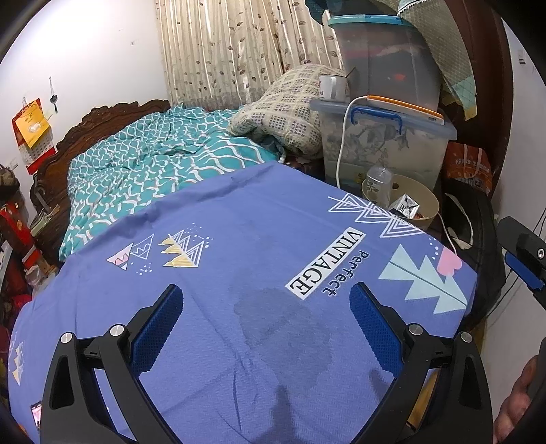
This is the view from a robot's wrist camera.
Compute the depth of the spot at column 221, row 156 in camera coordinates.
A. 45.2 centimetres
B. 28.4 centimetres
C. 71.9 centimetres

C

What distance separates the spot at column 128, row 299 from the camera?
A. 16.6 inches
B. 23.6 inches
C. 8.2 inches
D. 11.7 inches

D

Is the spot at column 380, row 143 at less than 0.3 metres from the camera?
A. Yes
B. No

B

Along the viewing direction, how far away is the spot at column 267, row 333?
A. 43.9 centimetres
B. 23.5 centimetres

B

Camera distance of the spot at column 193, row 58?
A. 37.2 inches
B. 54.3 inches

B

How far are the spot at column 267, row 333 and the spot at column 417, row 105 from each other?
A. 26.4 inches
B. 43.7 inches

A

